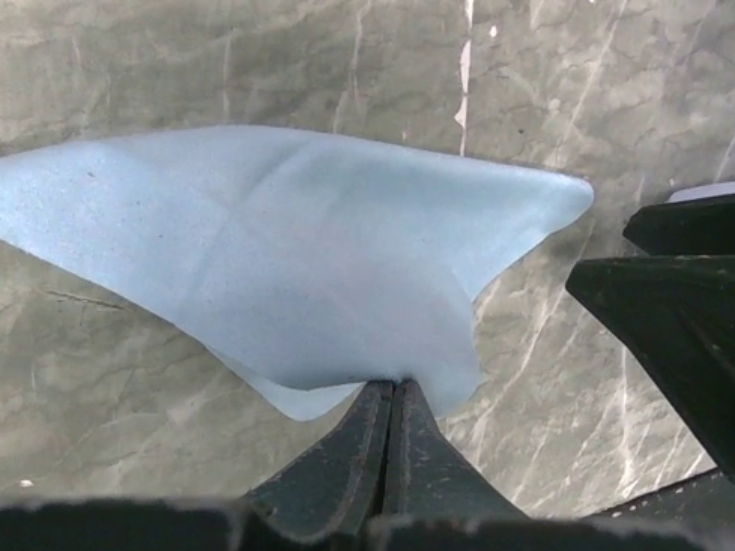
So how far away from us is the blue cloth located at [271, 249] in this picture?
0.172 m

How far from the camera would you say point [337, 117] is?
0.174 m

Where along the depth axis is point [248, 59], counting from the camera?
0.161 m

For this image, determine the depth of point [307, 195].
0.175 m

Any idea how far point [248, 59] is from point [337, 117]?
0.026 m

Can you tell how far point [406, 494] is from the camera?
0.080 m

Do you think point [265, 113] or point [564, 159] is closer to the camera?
point [265, 113]

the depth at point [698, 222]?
0.198 m

